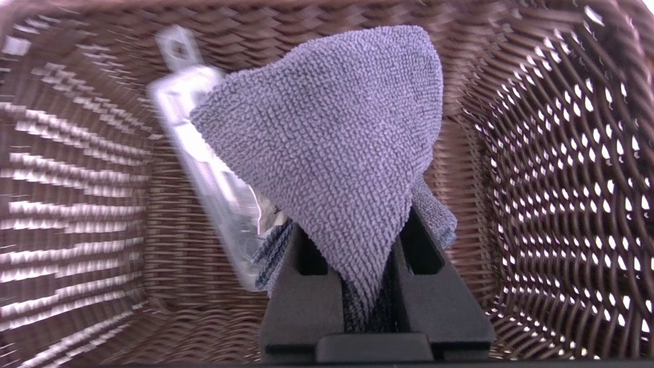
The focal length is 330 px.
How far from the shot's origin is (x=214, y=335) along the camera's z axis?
199 mm

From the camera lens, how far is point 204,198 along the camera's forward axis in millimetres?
223

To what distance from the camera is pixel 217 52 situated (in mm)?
194

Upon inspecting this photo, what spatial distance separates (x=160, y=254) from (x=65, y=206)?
64 mm

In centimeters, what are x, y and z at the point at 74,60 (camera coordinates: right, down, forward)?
(-13.8, -6.9, 17.9)

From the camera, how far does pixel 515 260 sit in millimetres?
210

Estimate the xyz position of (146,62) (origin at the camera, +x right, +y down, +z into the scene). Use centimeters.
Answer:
(-11.0, -7.6, 19.9)

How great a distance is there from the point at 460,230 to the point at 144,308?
216 mm

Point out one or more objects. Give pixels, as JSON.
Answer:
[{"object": "grey-lilac textured cloth", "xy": [348, 117]}]

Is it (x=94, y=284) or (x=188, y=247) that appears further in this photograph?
(x=188, y=247)

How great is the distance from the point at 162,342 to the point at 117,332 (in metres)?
0.028

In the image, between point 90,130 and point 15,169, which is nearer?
point 15,169

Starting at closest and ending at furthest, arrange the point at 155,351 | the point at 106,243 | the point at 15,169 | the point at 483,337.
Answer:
the point at 483,337 → the point at 15,169 → the point at 155,351 → the point at 106,243

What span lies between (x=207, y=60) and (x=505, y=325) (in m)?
0.242

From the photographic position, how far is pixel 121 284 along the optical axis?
0.699 ft

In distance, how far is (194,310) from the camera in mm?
218

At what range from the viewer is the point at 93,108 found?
0.200 metres

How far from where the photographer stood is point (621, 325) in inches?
5.66
